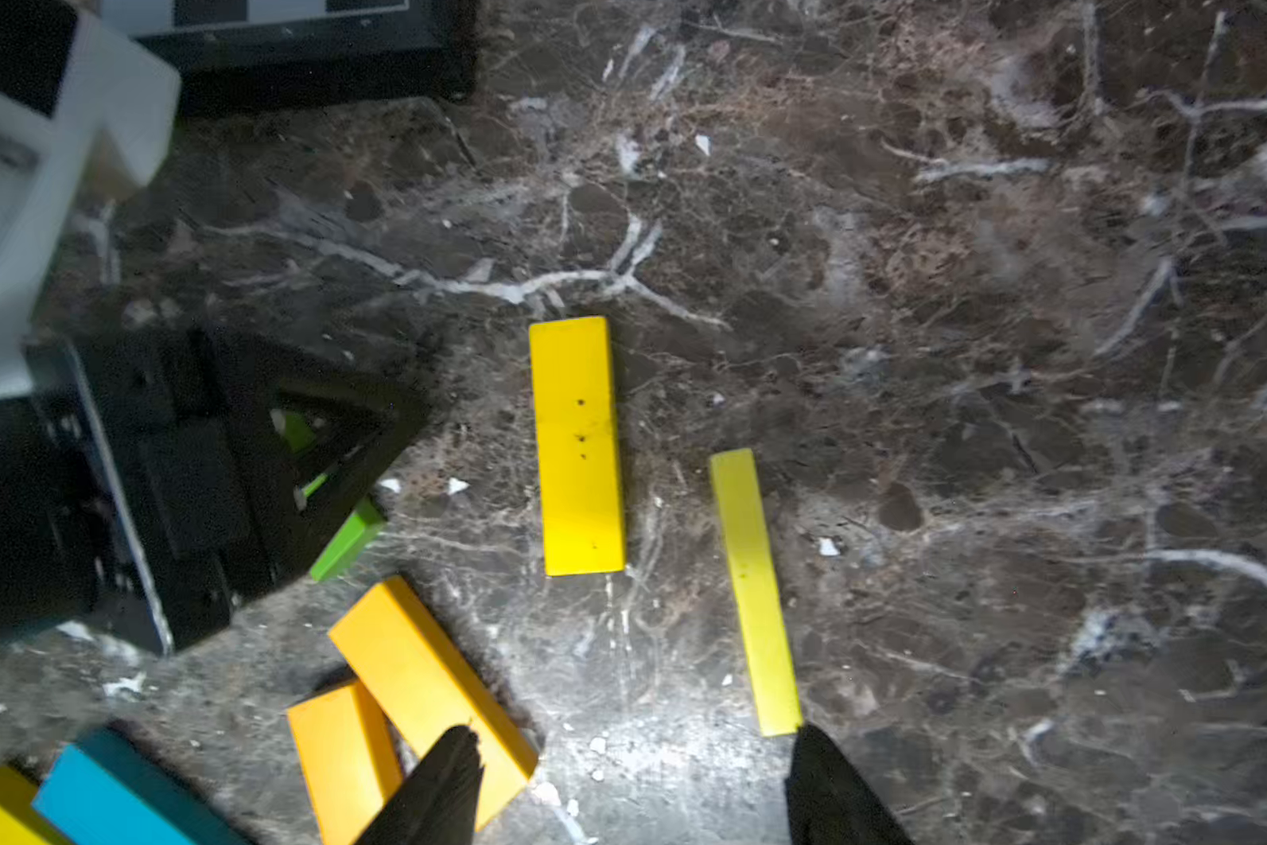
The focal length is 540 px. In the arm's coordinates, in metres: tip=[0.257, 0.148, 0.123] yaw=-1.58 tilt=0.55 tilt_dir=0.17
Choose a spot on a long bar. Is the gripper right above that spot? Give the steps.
Long bar: at (578, 446)
Going straight down, the gripper lands at: (662, 599)
Error right in the picture ≈ -0.031 m
Error up in the picture ≈ 0.055 m
Picture right, in the arm's axes = (cos(yaw), sin(yaw)) = (cos(-1.58), sin(-1.58)) = (-0.009, -1.000)
Picture up, in the arm's axes = (-sin(yaw), cos(yaw)) = (1.000, -0.009)
Move = error right × picture right + error up × picture up = -0.031 × (-0.009, -1.000) + 0.055 × (1.000, -0.009) = (0.055, 0.031) m
Goal = tip + move = (0.257, 0.148) + (0.055, 0.031) = (0.312, 0.179) m
Length of the move = √(0.055² + 0.031²) = 0.063 m
Lined up (within 0.02 m)? 0.063 ≥ 0.02, so no
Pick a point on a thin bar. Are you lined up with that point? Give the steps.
Thin bar: at (755, 590)
Going straight down, the gripper lands at: (662, 599)
Error right in the picture ≈ 0.035 m
Error up in the picture ≈ 0.004 m
Picture right, in the arm's axes = (cos(yaw), sin(yaw)) = (cos(-1.58), sin(-1.58)) = (-0.009, -1.000)
Picture up, in the arm's axes = (-sin(yaw), cos(yaw)) = (1.000, -0.009)
Move = error right × picture right + error up × picture up = 0.035 × (-0.009, -1.000) + 0.004 × (1.000, -0.009) = (0.004, -0.035) m
Goal = tip + move = (0.257, 0.148) + (0.004, -0.035) = (0.261, 0.113) m
Length of the move = √(0.004² + (-0.035)²) = 0.035 m
Lined up (within 0.02 m)? 0.035 ≥ 0.02, so no
